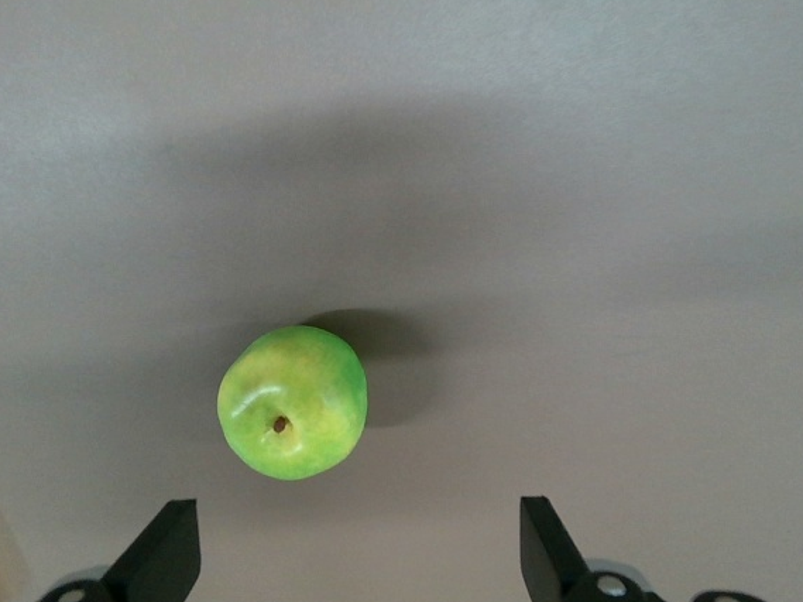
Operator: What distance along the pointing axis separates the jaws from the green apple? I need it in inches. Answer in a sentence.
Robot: The along-axis distance from the fingertips to the green apple works out to 4.5 inches.
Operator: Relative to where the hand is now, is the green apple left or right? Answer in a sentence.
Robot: Relative to my fingers, the green apple is on my left.
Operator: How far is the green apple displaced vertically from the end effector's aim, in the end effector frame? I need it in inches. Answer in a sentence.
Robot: In the gripper's frame, the green apple's up/down displacement from the approach line is 0.1 inches up.
